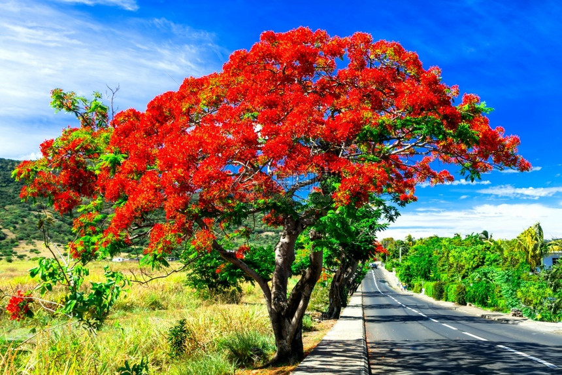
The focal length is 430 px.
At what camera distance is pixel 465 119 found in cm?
938

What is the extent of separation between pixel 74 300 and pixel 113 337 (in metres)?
6.83

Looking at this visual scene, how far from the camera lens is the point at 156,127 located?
33.6ft

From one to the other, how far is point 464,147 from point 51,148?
9904 millimetres

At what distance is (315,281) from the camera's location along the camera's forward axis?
34.9 feet

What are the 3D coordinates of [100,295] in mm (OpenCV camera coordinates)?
(-1997, 1192, 4727)

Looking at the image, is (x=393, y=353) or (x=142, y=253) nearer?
(x=142, y=253)

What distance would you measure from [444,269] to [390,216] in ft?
125

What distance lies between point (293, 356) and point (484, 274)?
2610 centimetres

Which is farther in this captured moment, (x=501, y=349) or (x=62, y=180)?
(x=501, y=349)

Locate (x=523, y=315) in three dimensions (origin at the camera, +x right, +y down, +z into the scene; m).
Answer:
(13.41, 7.07, 23.61)

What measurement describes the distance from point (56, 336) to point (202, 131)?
18.5 ft

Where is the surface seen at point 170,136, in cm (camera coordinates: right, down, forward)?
(-239, -111, 929)

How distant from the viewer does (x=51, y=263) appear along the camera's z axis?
4.73m

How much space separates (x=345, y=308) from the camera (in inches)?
1085

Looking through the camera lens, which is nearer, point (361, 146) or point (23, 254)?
point (361, 146)

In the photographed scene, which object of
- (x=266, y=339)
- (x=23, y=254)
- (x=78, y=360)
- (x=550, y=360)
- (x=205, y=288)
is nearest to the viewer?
(x=78, y=360)

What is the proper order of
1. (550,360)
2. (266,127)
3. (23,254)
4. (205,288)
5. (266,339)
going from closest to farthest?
1. (266,127)
2. (550,360)
3. (266,339)
4. (205,288)
5. (23,254)

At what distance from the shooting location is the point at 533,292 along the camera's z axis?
75.4 ft

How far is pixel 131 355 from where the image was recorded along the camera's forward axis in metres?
9.20

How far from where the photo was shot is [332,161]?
29.7 feet

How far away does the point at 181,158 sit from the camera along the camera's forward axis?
26.8 feet

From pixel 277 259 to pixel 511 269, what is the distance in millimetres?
21916
